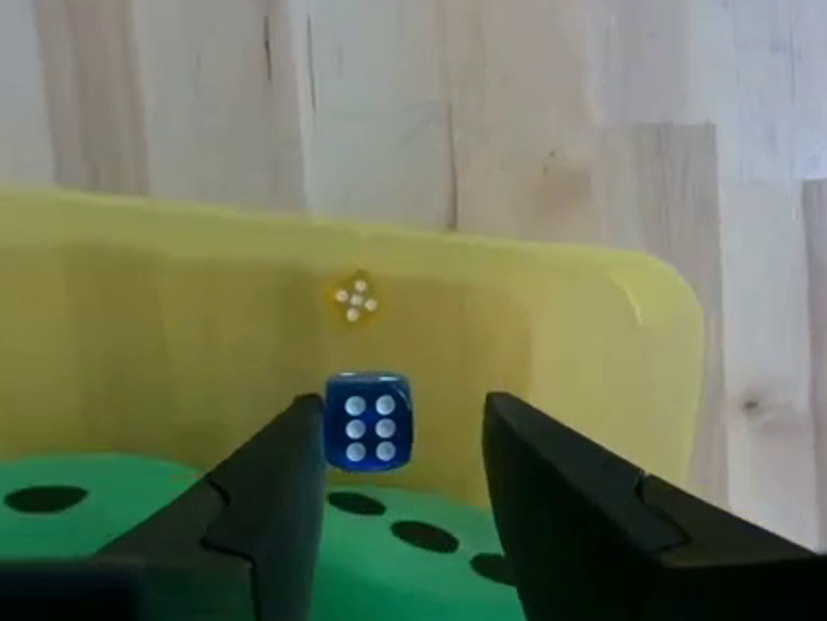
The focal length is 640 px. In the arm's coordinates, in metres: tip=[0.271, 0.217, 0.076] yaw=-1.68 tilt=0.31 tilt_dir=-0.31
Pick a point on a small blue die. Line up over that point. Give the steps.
Small blue die: pixel (365, 422)
Where the gripper would land: (405, 408)
Offset right in the picture ≈ -0.008 m
Offset up in the picture ≈ -0.003 m
Picture right, in the arm's axes = (cos(yaw), sin(yaw)) = (cos(-1.68), sin(-1.68)) = (-0.109, -0.994)
Picture up, in the arm's axes = (-sin(yaw), cos(yaw)) = (0.994, -0.109)
Move = offset right × picture right + offset up × picture up = -0.008 × (-0.109, -0.994) + (-0.003) × (0.994, -0.109) = (-0.002, 0.008) m
Goal = tip + move = (0.271, 0.217) + (-0.002, 0.008) = (0.269, 0.225) m
Length of the move = √((-0.002)² + 0.008²) = 0.008 m
Lined up before the move (within 0.02 m)? 0.008 < 0.02, so yes
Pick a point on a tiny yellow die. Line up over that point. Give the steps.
Tiny yellow die: pixel (355, 299)
Where the gripper would land: (405, 408)
Offset right in the picture ≈ -0.006 m
Offset up in the picture ≈ 0.020 m
Picture right, in the arm's axes = (cos(yaw), sin(yaw)) = (cos(-1.68), sin(-1.68)) = (-0.109, -0.994)
Picture up, in the arm's axes = (-sin(yaw), cos(yaw)) = (0.994, -0.109)
Move = offset right × picture right + offset up × picture up = -0.006 × (-0.109, -0.994) + 0.020 × (0.994, -0.109) = (0.021, 0.004) m
Goal = tip + move = (0.271, 0.217) + (0.021, 0.004) = (0.292, 0.221) m
Length of the move = √(0.021² + 0.004²) = 0.021 m
Lined up before the move (within 0.02 m)? 0.021 ≥ 0.02, so no
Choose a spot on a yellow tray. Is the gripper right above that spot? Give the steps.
Yellow tray: pixel (227, 289)
Where the gripper would land: (405, 408)
Offset right in the picture ≈ -0.044 m
Offset up in the picture ≈ 0.023 m
Picture right, in the arm's axes = (cos(yaw), sin(yaw)) = (cos(-1.68), sin(-1.68)) = (-0.109, -0.994)
Picture up, in the arm's axes = (-sin(yaw), cos(yaw)) = (0.994, -0.109)
Move = offset right × picture right + offset up × picture up = -0.044 × (-0.109, -0.994) + 0.023 × (0.994, -0.109) = (0.028, 0.041) m
Goal = tip + move = (0.271, 0.217) + (0.028, 0.041) = (0.299, 0.258) m
Length of the move = √(0.028² + 0.041²) = 0.050 m
Lined up (within 0.02 m)? 0.050 ≥ 0.02, so no
